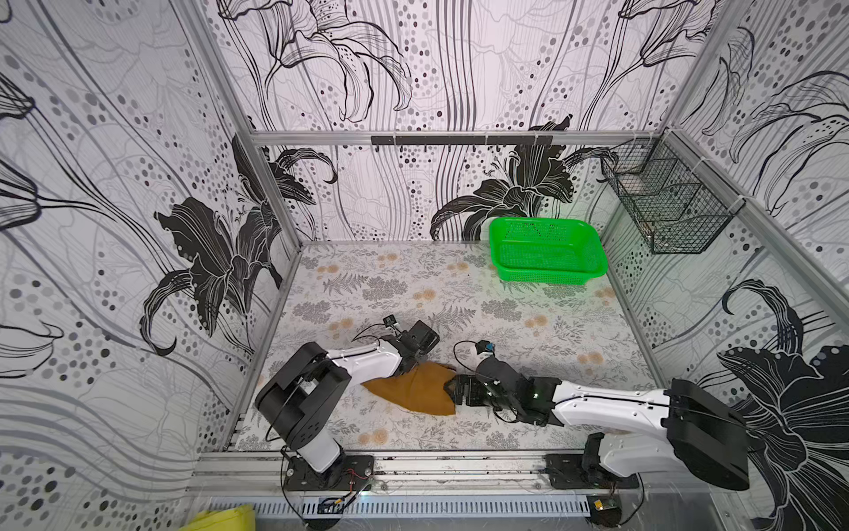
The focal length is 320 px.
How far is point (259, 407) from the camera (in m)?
0.48
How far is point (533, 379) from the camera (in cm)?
65.7
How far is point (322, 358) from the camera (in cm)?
51.4
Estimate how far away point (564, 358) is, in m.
0.94
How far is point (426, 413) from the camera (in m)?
0.84
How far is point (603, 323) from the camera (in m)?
1.01
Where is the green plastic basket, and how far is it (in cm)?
(539, 250), 121.4 cm
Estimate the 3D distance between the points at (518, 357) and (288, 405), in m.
0.67
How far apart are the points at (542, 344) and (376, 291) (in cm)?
55.5
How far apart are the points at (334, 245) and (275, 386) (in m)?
0.82
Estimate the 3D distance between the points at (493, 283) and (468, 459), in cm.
54.5
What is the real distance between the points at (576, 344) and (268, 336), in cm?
96.8
